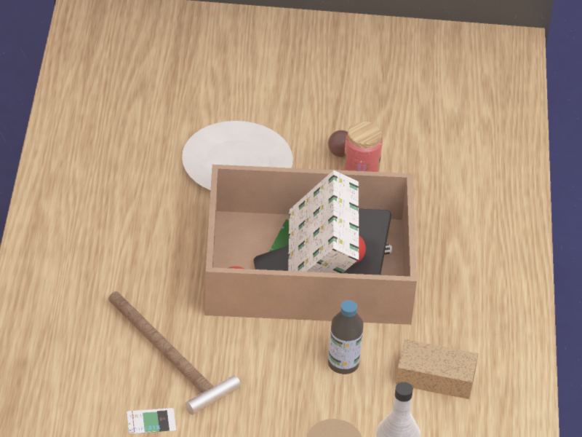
- camera range to point (2, 166): 5.45 m
- depth at the plate located at (233, 148): 4.52 m
- the box located at (437, 368) z distance from camera: 4.05 m
